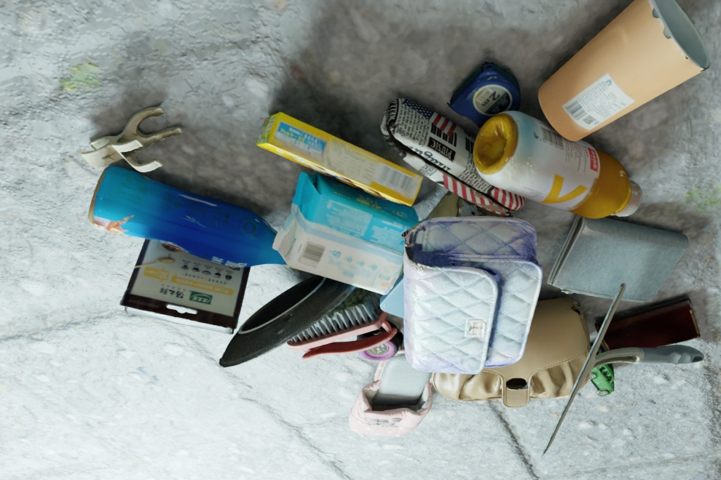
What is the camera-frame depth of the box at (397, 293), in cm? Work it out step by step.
Opposite edges: (470, 204), (381, 308)
True size across the line of sight: about 15.3 cm
Size in pixels = sqrt((470 - 381)^2 + (308 - 204)^2) = 137 px
Focal length: about 670 px
Distance = focal length * true size / size in pixels = 670 * 15.3 / 137 = 74.8 cm
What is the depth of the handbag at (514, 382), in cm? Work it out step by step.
Opposite edges: (444, 396), (578, 303)
True size across the line of sight: about 20.5 cm
Size in pixels = sqrt((578 - 444)^2 + (396 - 303)^2) = 163 px
Distance = focal length * true size / size in pixels = 670 * 20.5 / 163 = 84.3 cm
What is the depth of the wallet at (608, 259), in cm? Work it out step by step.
Opposite edges: (561, 248), (674, 268)
True size across the line of sight: about 13.0 cm
Size in pixels = sqrt((674 - 561)^2 + (268 - 248)^2) = 115 px
Distance = focal length * true size / size in pixels = 670 * 13.0 / 115 = 75.7 cm
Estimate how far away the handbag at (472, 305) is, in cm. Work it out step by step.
Opposite edges: (472, 216), (472, 374)
True size across the line of sight: about 16.2 cm
Size in pixels = 374 - 216 = 158 px
Distance = focal length * true size / size in pixels = 670 * 16.2 / 158 = 68.7 cm
